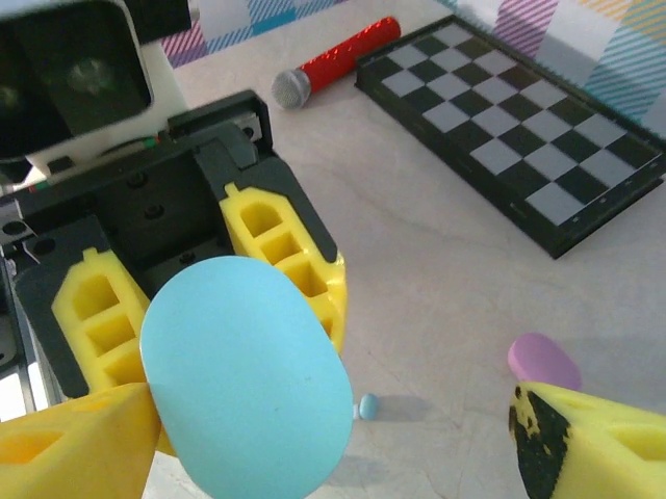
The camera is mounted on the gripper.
Is the purple case at (543,360) farther from the camera than point (634,438)? Return a boolean. Answer: True
depth check: point (129,469) vs point (632,28), which is farther Answer: Point (632,28)
closest to cam between point (632,410) and point (219,184)? Answer: Point (632,410)
How far would I have to move to get from point (129,469) to the purple case at (543,360) in a straight line? Answer: Around 13.5 inches
i need the depth for point (263,390) Answer: Around 3.6 inches
Estimate depth: point (415,392). Answer: Around 14.0 inches
How far does point (415,392) sit from point (263,390)? Answer: Around 11.7 inches
how far between point (632,28) and point (632,410) Answer: Around 23.5 inches
